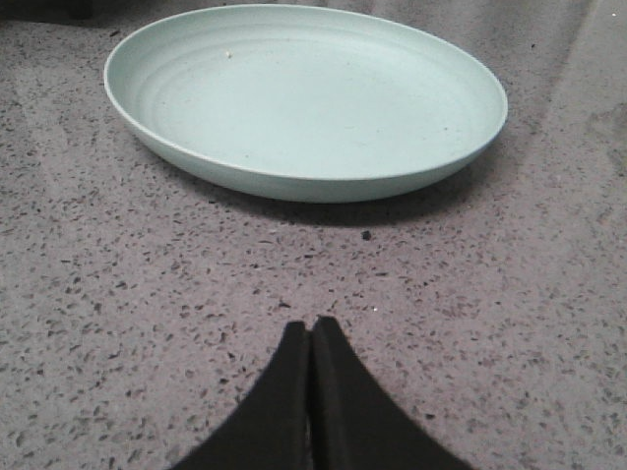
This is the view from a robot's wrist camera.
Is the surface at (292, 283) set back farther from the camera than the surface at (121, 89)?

no

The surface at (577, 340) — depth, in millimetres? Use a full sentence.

The distance from the camera to the surface at (577, 340) is 168 millimeters.

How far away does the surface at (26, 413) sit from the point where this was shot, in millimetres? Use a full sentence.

From where the picture was taken, the surface at (26, 413) is about 131 millimeters away.

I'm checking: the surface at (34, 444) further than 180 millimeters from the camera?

no

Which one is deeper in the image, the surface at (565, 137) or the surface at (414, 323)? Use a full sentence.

Given the surface at (414, 323) and the surface at (565, 137), the farther one from the lens is the surface at (565, 137).

